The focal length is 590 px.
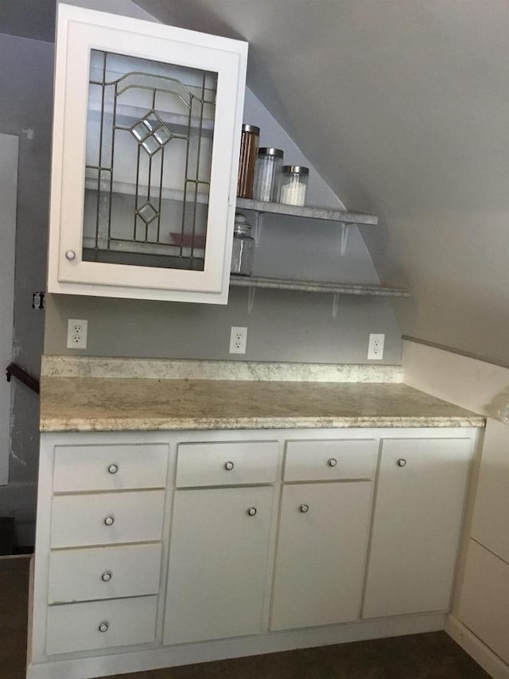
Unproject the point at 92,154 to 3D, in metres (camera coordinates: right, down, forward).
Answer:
(-0.50, -0.57, 1.82)

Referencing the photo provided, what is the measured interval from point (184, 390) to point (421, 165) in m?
1.11

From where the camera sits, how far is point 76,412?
66.4 inches

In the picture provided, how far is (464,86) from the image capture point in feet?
4.93

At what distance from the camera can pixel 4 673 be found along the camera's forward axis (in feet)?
5.95

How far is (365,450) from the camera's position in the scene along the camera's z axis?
78.1 inches

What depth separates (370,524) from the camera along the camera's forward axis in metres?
2.03

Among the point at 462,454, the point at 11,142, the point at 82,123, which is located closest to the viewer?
the point at 82,123

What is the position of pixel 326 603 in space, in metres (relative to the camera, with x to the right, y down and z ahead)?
(0.25, 0.91, 2.02)

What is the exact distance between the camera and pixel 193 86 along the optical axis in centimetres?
188

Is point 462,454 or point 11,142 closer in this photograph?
point 462,454

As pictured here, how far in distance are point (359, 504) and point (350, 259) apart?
1.04m

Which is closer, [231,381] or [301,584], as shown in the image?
[301,584]

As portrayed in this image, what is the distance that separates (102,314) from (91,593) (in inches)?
38.1

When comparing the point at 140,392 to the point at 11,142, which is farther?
the point at 11,142

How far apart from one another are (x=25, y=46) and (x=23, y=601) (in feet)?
7.50

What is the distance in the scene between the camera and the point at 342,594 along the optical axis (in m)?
2.04

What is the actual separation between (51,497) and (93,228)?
0.82 metres

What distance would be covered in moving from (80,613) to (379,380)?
1.51 m

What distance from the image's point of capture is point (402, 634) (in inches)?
86.0

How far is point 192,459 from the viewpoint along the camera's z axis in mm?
1786

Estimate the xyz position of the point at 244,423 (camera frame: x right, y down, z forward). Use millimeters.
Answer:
(-31, 260, 1809)

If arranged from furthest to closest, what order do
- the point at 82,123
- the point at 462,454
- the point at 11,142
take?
the point at 11,142 → the point at 462,454 → the point at 82,123
